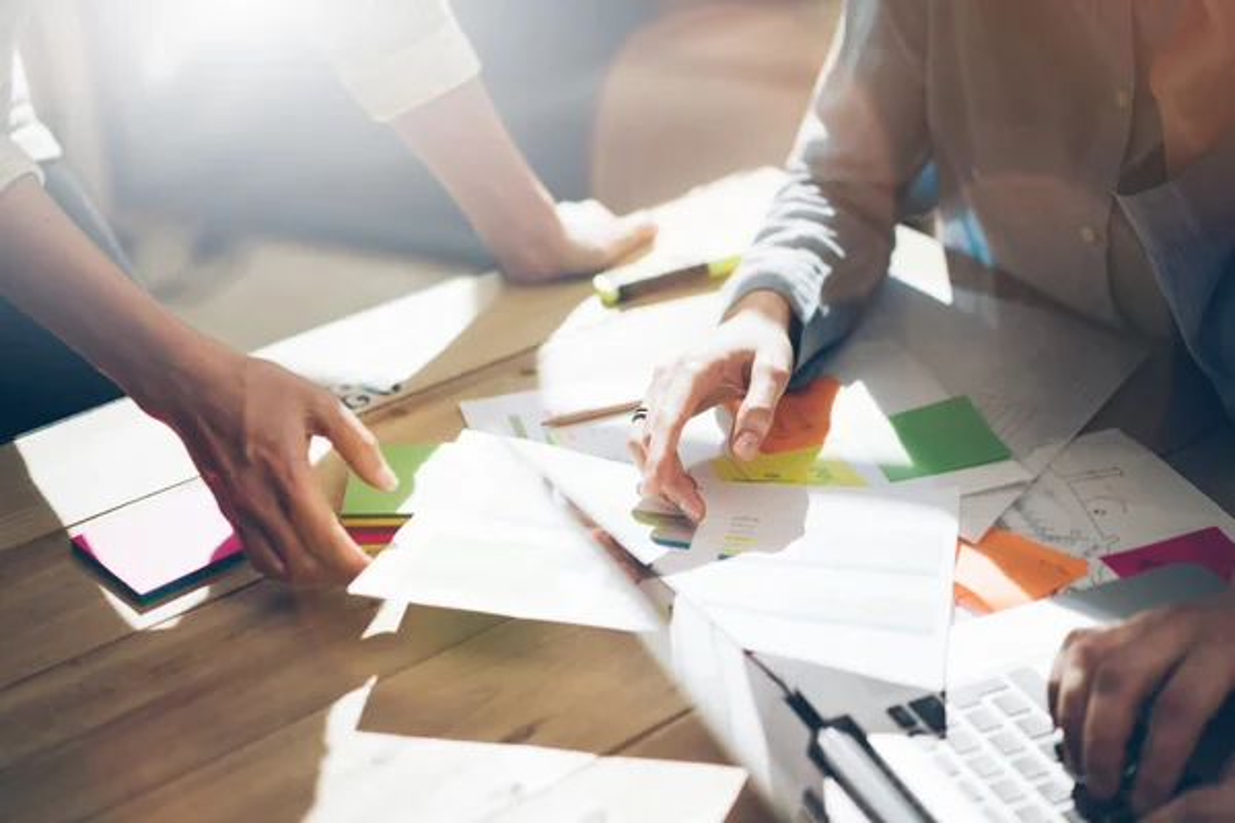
Q1. Pick the nearer of the shirt cuff at pixel (x=412, y=73) and the green sticky note at pixel (x=943, y=441).
A1. the green sticky note

Q2. camera to the green highlighter pen at pixel (x=657, y=280) distance pls
[centimetres] Roughly is fine.
A2. 126 centimeters

Q3. Could you estimate how far the yellow sticky note at pixel (x=789, y=470) is from the camera (centimetres)? Roughly is fine.
A3. 100 centimeters

Q4. What's the range from the camera to the pink sticky note at pixel (x=161, y=542) (centimetres)? Roughly is fine.
A4. 103 centimeters

